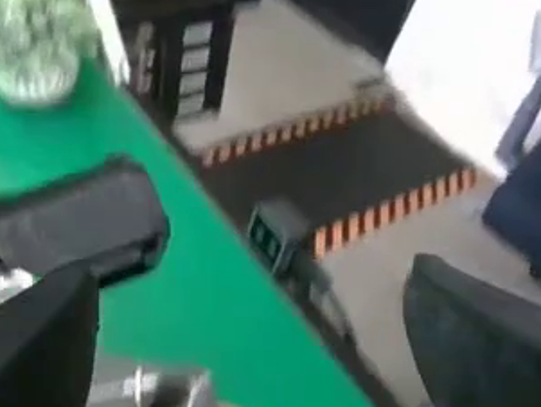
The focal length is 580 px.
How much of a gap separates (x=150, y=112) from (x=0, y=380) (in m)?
0.62

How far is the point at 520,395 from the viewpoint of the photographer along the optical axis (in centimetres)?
7.8

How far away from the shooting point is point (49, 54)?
0.56 m

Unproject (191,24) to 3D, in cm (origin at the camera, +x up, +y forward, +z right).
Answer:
(26.4, 84.4, -11.8)

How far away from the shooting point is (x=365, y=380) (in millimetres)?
461

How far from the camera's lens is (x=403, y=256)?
1.73 metres

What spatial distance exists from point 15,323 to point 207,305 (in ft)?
1.37

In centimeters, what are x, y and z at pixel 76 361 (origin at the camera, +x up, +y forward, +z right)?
(-2.4, 8.7, -3.0)

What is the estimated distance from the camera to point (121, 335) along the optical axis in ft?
1.47

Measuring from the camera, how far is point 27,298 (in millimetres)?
82

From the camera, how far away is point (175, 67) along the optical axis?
86.6cm

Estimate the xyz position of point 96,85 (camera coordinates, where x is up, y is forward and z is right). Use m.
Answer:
(0.144, 0.685, -0.213)

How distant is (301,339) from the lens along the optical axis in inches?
18.76

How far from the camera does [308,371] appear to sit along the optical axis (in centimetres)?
45.8

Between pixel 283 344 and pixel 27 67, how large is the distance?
36.6 centimetres
